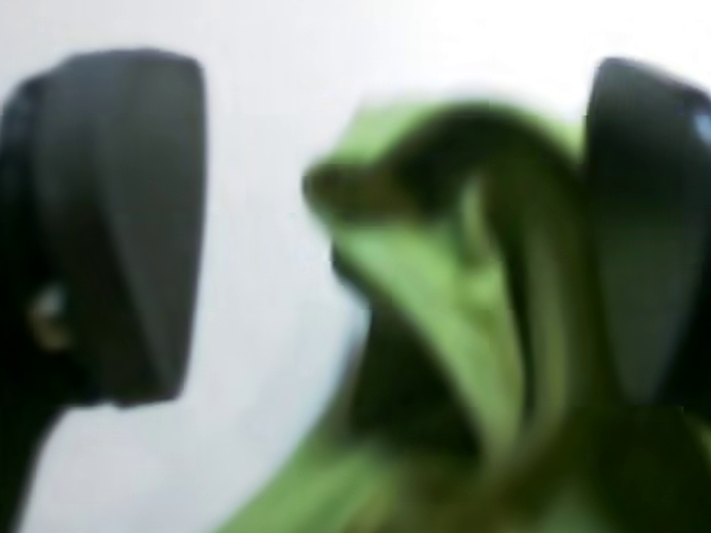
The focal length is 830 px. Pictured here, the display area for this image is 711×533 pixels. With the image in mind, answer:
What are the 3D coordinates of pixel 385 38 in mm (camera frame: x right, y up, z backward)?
(10, 73, -260)

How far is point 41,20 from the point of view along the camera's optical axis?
0.29 metres

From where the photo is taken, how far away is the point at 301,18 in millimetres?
269

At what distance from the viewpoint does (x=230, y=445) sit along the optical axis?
222 mm

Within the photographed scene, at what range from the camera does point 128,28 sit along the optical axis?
28.3 cm

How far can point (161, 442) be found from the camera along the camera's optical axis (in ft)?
0.74

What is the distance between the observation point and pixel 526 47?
249mm

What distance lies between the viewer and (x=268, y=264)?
239 mm

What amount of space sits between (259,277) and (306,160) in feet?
0.13

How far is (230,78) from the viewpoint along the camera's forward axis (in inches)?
10.47

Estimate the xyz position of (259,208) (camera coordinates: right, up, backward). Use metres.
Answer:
(-0.028, 0.018, -0.246)

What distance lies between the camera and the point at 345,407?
219mm

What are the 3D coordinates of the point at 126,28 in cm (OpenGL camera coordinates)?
(-7.8, 8.2, -28.3)
